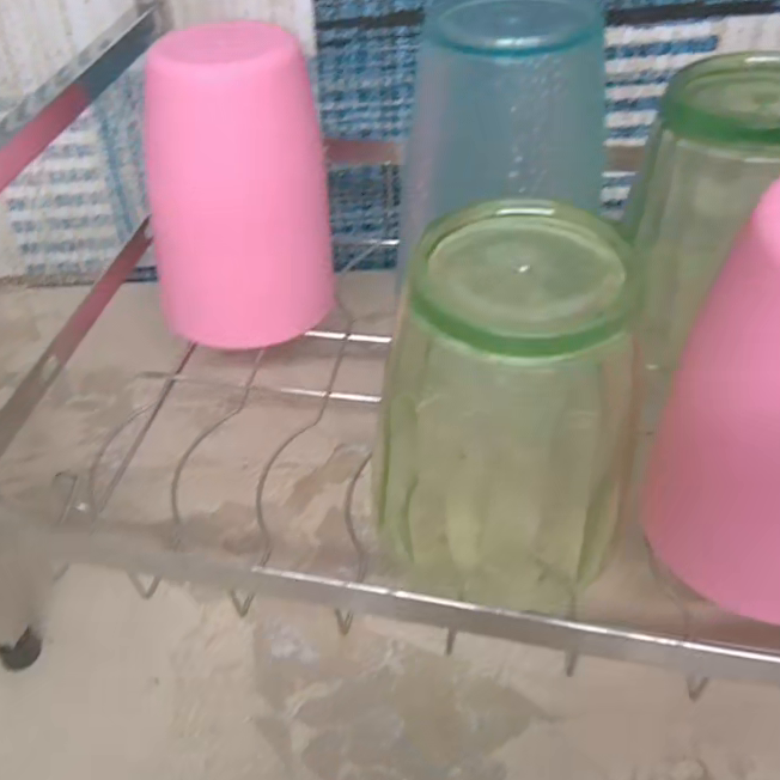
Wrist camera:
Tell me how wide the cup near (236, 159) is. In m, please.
0.069 metres
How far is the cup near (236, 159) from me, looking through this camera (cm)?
29.7 centimetres
